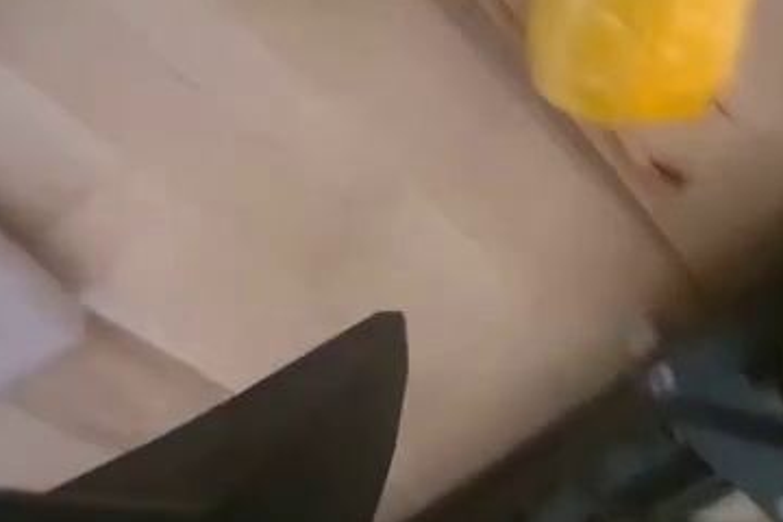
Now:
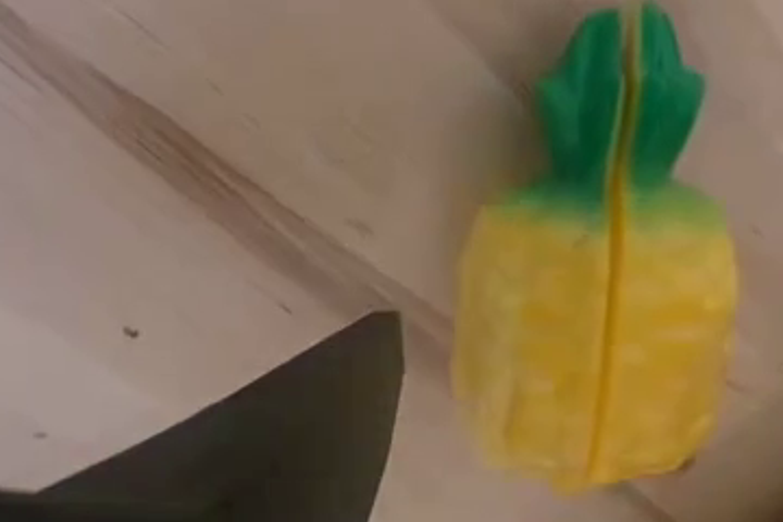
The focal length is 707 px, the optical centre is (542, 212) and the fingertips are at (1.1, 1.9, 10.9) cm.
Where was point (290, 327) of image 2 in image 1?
[394, 8]
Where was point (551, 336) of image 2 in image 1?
out of view
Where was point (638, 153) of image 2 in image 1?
out of view
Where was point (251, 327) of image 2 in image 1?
[362, 3]
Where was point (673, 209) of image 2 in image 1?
out of view
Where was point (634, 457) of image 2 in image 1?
[669, 88]
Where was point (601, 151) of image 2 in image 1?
out of view
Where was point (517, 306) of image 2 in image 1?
out of view
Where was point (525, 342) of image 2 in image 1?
out of view
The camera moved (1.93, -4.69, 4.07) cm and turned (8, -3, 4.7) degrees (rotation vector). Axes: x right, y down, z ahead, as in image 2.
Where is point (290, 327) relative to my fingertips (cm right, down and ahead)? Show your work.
Match in image 1: (394, 8)
Lens distortion: small
With the camera's turn undone = (394, 8) rotated by (-8, 3, -4.7) degrees = (424, 123)
Shift in y = 123 - 327 = -204 px
Pixels from centre = 123 - 212 = -89 px
Depth = (focal length * move down - pixels from centre * move ahead) / shift = (707 * (-4.69) - (-89) * 4.07) / (-204) = (-3315.83 - (-362.23)) / (-204) = -2953.6 / (-204) = 14.5 cm
Right of the camera = (x - centre x) * depth / focal length = (290 - 542) * 14.5 / 707 = -5.2 cm
Down from the camera = (y - centre y) * depth / focal length = (327 - 212) * 14.5 / 707 = 2.4 cm
Offset = (right, down, depth) - fingertips = (-5.2, 2.4, 14.5) - (1.1, 1.9, 10.9) = (-6.3, 0.5, 3.6) cm
Between the fingers? no
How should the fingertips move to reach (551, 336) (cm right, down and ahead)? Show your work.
Match in image 1: out of view, so can't triangulate
Depth ~ 10.9 cm
Right of the camera = (x - centre x) * depth / focal length = (551 - 542) * 10.9 / 707 = 0.1 cm
Down from the camera = (y - centre y) * depth / focal length = (336 - 212) * 10.9 / 707 = 1.9 cm
Offset = (right, down, depth) - fingertips = (0.1, 1.9, 10.9) - (1.1, 1.9, 10.9) = (-1.0, 0.0, 0.0) cm
Between the fingers? yes
